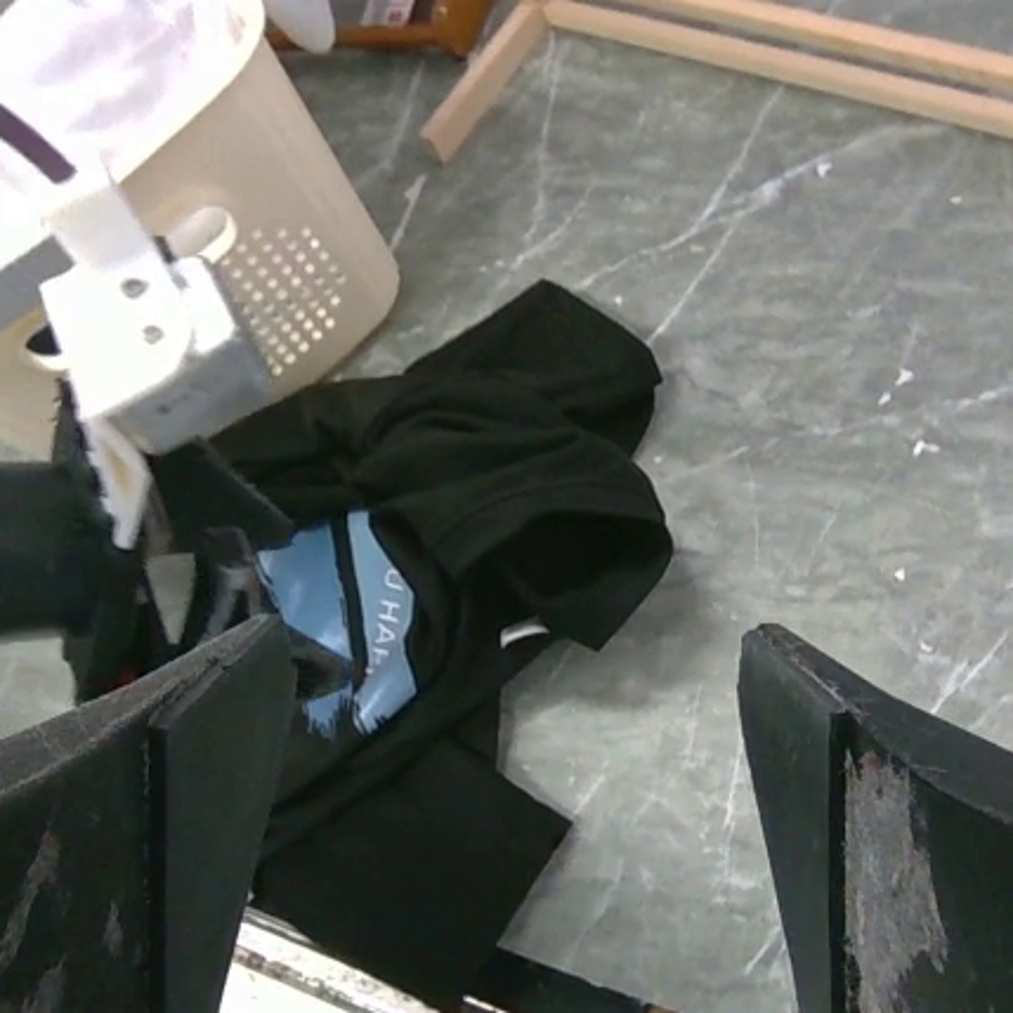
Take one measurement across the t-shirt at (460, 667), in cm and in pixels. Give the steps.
Physical size ≈ 32.0 cm
Endpoints: (431, 356), (487, 958)
Size in pixels = √((487 - 431)² + (958 - 356)²) = 605 px
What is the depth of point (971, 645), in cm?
41.5
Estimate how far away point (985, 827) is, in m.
0.066
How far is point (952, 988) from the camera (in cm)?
7.1
